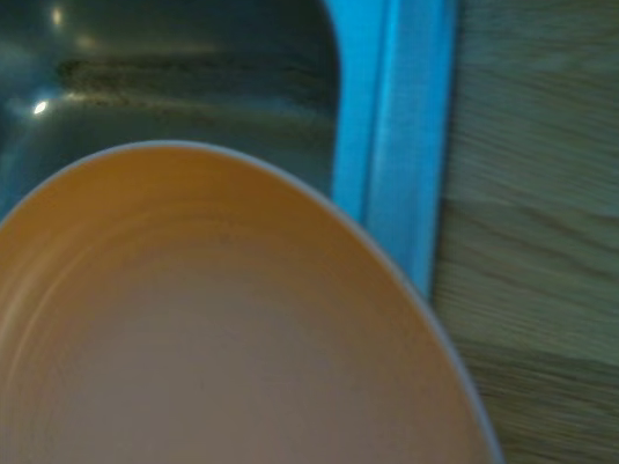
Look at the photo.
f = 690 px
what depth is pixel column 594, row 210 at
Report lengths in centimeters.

23.6 cm

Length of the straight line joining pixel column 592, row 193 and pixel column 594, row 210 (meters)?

0.006 m

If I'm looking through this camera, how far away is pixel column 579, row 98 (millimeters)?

243 mm

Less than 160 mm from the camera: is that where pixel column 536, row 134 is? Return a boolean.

false

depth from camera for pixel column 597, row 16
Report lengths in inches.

9.7 in

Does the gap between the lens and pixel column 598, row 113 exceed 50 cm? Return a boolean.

false

